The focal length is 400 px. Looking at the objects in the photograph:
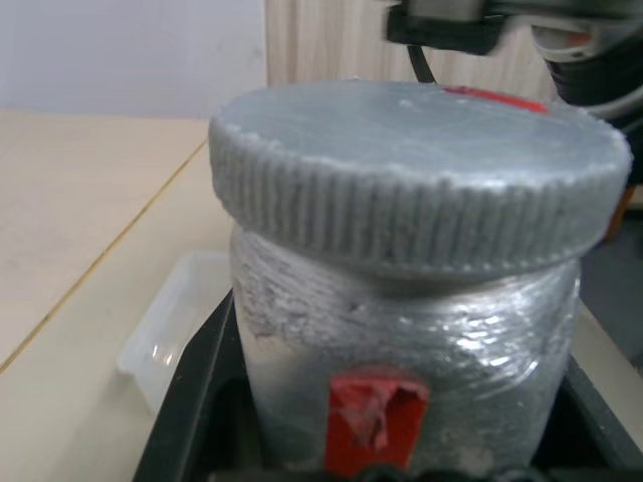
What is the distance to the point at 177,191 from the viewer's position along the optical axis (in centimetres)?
42.2

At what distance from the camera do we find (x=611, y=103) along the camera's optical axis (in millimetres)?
225

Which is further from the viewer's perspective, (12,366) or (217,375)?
(12,366)

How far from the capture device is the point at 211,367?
63mm

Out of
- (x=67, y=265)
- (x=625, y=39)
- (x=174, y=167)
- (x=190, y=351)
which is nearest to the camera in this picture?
(x=190, y=351)

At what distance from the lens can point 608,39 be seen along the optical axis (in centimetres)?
19.0

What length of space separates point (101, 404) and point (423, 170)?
228mm

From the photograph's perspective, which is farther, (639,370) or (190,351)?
(639,370)

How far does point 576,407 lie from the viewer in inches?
2.46

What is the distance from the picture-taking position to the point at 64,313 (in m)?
0.264

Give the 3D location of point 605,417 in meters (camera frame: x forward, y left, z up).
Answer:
(0.061, -0.044, -0.027)

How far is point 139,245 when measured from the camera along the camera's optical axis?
33.5 centimetres

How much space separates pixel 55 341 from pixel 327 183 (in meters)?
0.267

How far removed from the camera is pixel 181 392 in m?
0.060

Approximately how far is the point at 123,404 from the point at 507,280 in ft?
0.718

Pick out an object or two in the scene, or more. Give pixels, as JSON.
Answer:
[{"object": "jar", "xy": [412, 352]}]

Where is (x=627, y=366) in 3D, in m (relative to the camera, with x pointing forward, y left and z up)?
(0.243, -0.190, -0.077)

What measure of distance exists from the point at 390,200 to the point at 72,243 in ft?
1.186
